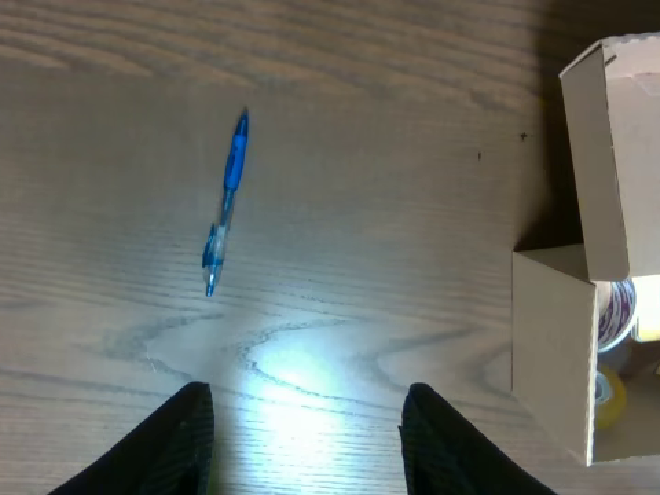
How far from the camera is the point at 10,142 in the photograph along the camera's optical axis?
31.5cm

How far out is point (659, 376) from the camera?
41.7 centimetres

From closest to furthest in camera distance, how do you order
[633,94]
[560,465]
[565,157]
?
[633,94] → [565,157] → [560,465]

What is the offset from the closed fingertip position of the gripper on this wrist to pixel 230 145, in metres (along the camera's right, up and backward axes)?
(-0.070, 0.112, -0.241)

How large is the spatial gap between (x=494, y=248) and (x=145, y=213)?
0.935ft

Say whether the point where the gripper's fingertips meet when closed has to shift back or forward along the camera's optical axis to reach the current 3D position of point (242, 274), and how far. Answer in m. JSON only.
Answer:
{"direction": "forward", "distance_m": 0.264}

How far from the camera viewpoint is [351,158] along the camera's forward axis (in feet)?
1.149

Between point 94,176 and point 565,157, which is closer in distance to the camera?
point 94,176

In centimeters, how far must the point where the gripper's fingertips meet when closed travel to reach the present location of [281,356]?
29.1

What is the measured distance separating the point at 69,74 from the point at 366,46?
0.218 meters

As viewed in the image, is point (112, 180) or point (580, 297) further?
point (112, 180)

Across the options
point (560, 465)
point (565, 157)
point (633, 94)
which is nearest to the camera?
point (633, 94)

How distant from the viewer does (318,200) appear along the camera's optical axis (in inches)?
13.93

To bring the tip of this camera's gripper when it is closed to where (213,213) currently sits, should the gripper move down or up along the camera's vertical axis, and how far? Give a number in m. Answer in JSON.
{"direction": "up", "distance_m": 0.060}

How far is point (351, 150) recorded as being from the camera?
34.9cm

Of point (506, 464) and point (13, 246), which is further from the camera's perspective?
point (13, 246)

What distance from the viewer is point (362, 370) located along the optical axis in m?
0.390

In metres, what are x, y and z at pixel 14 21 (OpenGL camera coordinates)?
(-0.222, 0.159, -0.299)

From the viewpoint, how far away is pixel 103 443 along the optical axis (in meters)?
0.375

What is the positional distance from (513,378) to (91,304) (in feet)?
1.205

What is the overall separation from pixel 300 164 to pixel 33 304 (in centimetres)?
24.1

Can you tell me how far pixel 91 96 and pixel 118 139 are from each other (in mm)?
35

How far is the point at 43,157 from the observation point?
0.321m

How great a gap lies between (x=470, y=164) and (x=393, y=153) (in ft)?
0.209

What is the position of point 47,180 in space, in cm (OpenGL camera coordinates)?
(-21.4, 5.1, -32.5)

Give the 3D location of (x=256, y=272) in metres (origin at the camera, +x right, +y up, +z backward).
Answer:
(-0.060, -0.021, -0.360)

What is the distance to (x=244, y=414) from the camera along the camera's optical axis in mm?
385
